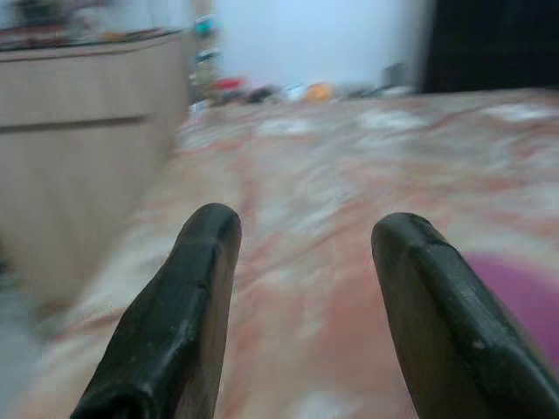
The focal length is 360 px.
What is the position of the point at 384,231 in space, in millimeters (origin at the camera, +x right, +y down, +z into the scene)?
(28, 6, 97)

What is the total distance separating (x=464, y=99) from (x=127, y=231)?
3.004 feet

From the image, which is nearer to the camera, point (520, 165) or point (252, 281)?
point (252, 281)

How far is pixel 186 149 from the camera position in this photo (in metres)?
0.635

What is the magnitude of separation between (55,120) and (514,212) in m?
1.003

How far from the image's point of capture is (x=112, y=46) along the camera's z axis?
0.819 metres

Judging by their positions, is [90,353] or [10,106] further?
[10,106]

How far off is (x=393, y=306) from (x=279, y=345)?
0.571 feet

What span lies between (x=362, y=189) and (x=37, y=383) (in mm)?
383

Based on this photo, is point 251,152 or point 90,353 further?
point 251,152

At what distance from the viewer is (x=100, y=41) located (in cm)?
84.4

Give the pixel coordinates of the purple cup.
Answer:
(521, 302)

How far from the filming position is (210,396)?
0.070 m

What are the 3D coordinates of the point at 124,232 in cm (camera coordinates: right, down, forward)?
(-17.5, 2.5, 38.9)

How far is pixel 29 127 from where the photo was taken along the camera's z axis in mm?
898

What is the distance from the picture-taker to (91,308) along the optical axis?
28.5 cm

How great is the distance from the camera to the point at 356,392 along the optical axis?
0.707 ft

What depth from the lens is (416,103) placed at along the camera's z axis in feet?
2.992
